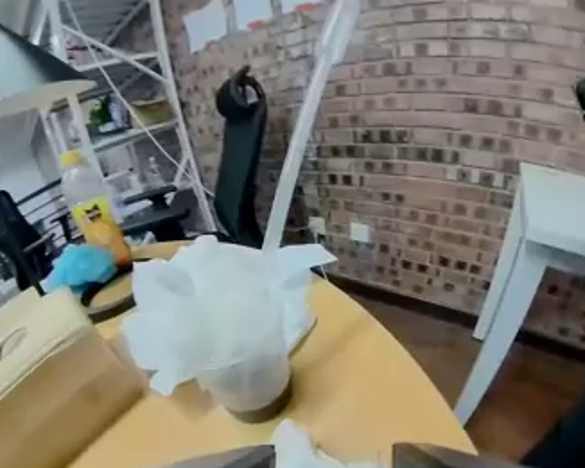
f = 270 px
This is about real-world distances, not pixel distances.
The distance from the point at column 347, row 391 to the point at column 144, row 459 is 153 mm.
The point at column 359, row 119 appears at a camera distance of 1074 mm.
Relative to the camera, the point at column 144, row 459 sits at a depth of 135 mm.
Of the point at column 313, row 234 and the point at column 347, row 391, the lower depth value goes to the point at column 347, row 391.
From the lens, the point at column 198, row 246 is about 235 mm away.
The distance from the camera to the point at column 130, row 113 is 1521 mm.
